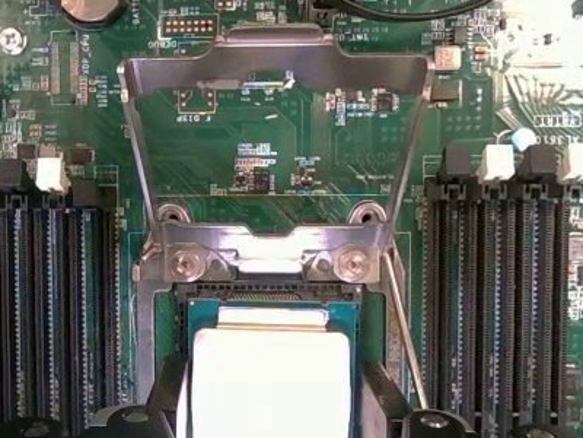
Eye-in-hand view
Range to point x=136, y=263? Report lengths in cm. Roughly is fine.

16

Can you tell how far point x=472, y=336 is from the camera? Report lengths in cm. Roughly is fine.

17

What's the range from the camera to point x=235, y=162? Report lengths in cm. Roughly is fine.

16

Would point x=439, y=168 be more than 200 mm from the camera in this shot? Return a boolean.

false

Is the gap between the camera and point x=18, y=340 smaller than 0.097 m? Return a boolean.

false

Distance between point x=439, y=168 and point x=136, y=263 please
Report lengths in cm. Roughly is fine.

9

